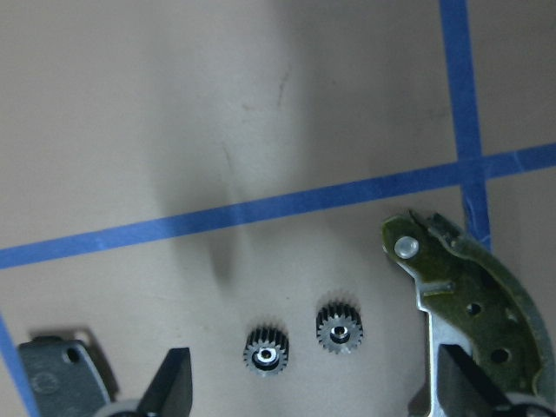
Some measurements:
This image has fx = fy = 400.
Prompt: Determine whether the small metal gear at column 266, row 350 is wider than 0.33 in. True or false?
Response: True

